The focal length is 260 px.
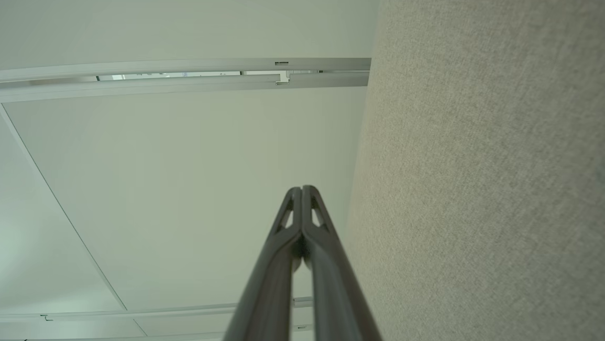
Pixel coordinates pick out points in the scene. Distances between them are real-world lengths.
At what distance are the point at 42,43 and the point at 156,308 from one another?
95.6 cm

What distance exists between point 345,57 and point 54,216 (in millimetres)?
973

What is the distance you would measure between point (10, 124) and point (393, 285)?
0.964 m

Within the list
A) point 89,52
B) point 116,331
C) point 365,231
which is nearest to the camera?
point 365,231

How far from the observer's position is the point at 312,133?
2.250 ft

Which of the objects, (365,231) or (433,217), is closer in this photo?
(433,217)

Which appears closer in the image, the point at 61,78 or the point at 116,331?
the point at 61,78

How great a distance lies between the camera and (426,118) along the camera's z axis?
21.4cm

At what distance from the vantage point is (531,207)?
0.129 metres

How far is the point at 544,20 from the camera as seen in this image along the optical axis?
0.118m

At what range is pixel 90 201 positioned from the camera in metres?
0.741

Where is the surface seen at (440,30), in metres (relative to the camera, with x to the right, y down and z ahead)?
(0.103, -0.105, 0.195)

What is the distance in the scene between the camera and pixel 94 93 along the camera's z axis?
1.981ft

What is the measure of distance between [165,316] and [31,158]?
2.387 feet

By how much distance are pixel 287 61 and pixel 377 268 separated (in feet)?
1.549

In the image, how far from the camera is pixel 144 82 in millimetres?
601

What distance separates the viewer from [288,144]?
27.49 inches

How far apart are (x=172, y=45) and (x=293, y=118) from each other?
32.3cm

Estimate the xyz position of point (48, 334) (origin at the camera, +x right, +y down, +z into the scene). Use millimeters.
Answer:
(-1129, 730, 1039)

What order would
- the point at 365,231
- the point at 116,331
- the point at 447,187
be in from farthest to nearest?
the point at 116,331, the point at 365,231, the point at 447,187

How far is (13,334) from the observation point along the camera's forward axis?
1.051 metres

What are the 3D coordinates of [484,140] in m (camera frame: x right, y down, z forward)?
(0.108, -0.018, 0.156)

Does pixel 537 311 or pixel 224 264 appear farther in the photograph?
pixel 224 264
